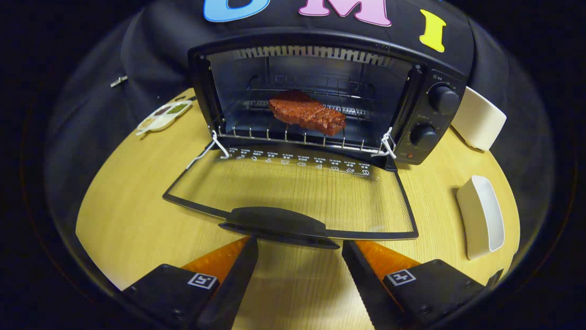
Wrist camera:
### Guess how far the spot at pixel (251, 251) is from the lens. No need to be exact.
5 inches

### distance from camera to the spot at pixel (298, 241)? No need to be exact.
6 inches

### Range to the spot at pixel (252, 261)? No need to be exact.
5 inches

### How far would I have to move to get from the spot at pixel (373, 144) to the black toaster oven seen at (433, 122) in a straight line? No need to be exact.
4 inches

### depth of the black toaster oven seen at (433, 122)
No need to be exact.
6 inches

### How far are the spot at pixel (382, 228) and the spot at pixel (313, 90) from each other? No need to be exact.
12 inches

